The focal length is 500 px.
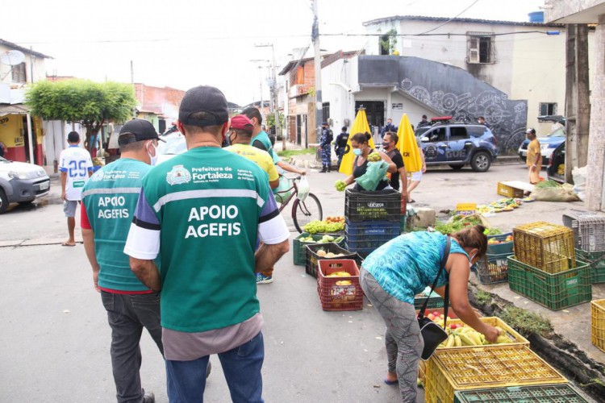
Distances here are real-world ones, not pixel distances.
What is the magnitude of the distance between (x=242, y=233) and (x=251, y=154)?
345cm

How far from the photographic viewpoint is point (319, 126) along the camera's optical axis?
919 inches

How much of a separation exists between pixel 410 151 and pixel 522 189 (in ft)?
9.80

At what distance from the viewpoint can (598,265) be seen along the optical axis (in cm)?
602

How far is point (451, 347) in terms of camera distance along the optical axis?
12.0ft

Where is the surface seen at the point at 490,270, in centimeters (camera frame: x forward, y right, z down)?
(629, 238, 88)

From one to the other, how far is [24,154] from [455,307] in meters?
24.3

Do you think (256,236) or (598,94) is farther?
(598,94)

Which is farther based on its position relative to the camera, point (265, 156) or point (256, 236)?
point (265, 156)

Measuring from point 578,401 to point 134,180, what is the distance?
10.4ft

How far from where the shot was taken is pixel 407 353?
142 inches

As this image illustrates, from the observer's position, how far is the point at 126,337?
3348 mm

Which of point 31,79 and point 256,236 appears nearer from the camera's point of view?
point 256,236

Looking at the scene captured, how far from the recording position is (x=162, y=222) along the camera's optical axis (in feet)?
7.55

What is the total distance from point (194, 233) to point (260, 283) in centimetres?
464

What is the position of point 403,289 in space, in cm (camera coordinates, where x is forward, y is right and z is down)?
(351, 72, 63)

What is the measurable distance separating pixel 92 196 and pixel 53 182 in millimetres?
17899

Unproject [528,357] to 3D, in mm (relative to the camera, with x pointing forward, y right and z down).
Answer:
(3629, 1658, 1143)

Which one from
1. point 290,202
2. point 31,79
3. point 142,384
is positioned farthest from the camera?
point 31,79

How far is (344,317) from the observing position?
5.64 m

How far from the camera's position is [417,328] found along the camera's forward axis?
3.57 meters

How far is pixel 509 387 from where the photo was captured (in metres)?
3.25

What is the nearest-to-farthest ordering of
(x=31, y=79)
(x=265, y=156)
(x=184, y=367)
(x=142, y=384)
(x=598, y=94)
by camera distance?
(x=184, y=367) → (x=142, y=384) → (x=265, y=156) → (x=598, y=94) → (x=31, y=79)
